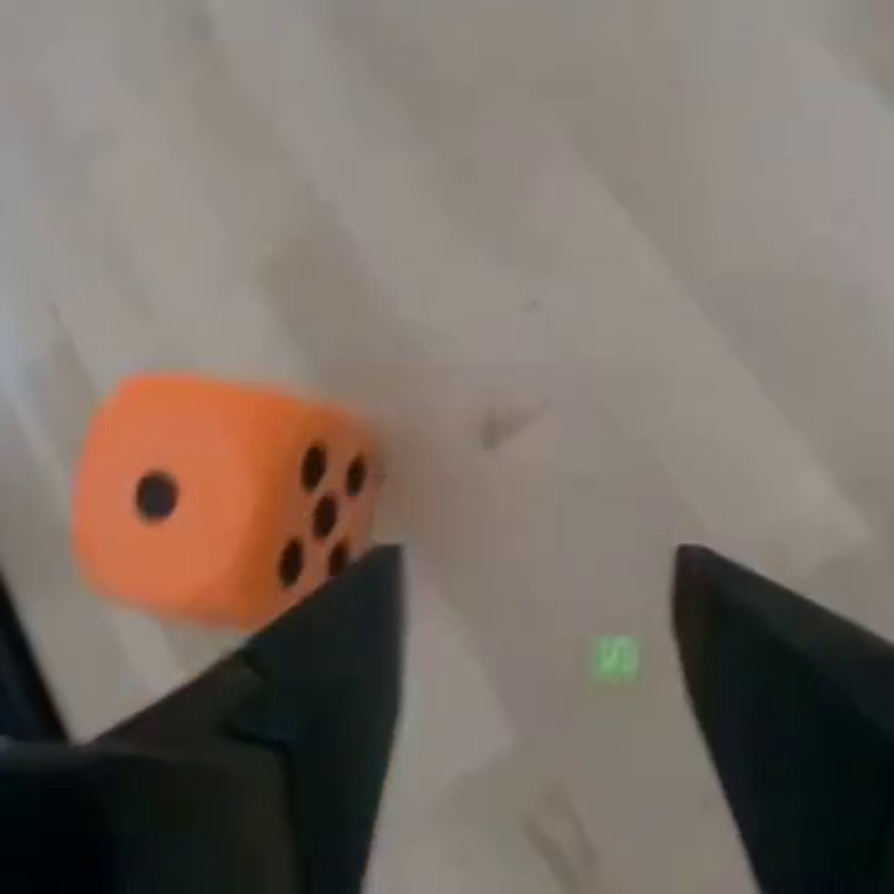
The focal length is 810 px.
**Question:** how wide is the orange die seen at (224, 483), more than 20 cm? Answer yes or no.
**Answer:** no

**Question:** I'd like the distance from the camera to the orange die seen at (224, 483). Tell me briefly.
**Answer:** The orange die seen at (224, 483) is at a depth of 239 mm.

